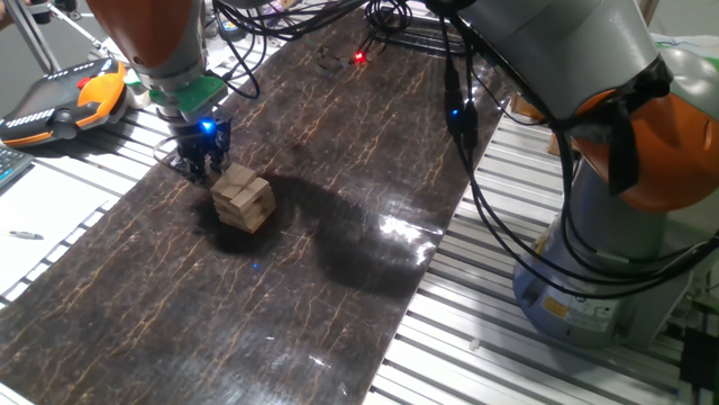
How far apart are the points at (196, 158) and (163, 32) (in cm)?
27.0
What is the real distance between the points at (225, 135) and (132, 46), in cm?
27.4
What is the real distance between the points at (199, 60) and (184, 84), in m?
0.042
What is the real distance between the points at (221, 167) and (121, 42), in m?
0.326
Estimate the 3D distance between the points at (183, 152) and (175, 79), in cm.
16.1
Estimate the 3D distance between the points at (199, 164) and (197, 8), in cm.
29.0
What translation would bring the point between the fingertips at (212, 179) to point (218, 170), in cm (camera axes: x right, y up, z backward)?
1.2, 1.7, 0.4
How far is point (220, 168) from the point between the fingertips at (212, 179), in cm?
2.9
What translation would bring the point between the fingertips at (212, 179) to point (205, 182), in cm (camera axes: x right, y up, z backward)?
-0.6, -0.7, 2.8
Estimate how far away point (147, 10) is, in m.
0.630
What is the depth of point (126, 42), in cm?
67.2
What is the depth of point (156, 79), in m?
0.729
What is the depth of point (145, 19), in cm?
63.8
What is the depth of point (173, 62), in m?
0.711
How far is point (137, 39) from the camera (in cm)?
66.4
